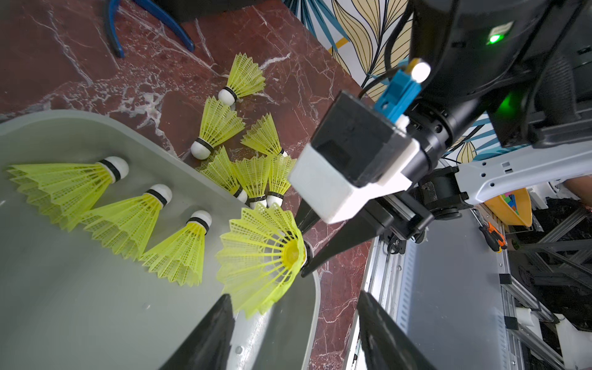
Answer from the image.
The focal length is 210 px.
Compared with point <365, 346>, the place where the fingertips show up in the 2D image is higher.
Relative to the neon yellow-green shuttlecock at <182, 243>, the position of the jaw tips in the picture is lower.
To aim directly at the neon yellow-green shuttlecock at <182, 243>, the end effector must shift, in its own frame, down.
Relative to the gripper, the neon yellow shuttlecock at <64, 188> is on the left.
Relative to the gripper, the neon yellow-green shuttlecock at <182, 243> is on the left.
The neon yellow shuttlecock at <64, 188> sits 18.6 cm from the camera.
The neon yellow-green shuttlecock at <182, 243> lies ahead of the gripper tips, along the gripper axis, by 11.4 cm.
